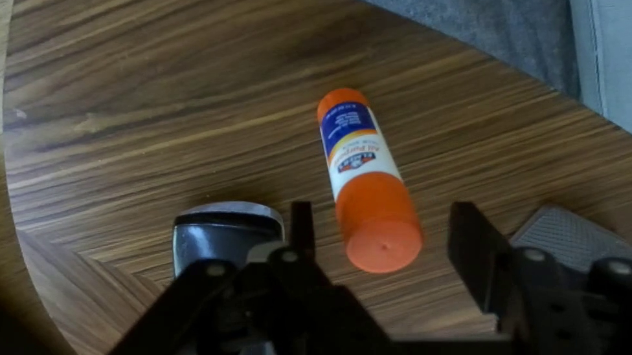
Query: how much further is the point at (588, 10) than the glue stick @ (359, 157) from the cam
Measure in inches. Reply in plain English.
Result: The point at (588, 10) sits 18.1 inches further back.
